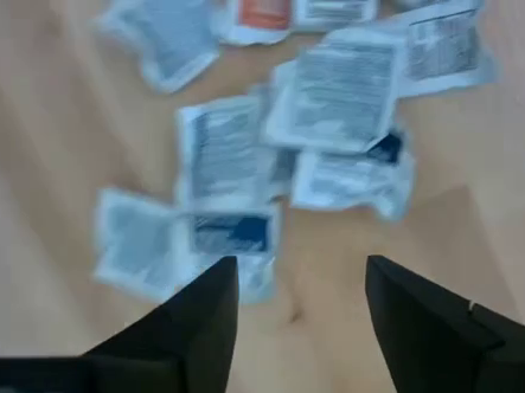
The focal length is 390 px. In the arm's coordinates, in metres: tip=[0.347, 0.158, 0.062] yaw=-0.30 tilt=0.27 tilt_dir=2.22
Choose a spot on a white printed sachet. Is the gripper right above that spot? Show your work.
White printed sachet: pixel (343, 181)
Spot straight below the gripper: (330, 224)
Error right in the picture: about 0.004 m
Error up in the picture: about 0.020 m
Picture right, in the arm's axes = (cos(yaw), sin(yaw)) = (cos(-0.30), sin(-0.30)) = (0.955, -0.296)
Picture up, in the arm's axes = (-sin(yaw), cos(yaw)) = (0.296, 0.955)
Move = error right * picture right + error up * picture up = 0.004 * (0.955, -0.296) + 0.020 * (0.296, 0.955) = (0.010, 0.018) m
New position = tip + move = (0.347, 0.158) + (0.010, 0.018) = (0.357, 0.176) m
Distance to move = sqrt(0.010^2 + 0.018^2) = 0.021 m
Lined up (within 0.02 m)? 0.021 >= 0.02, so no
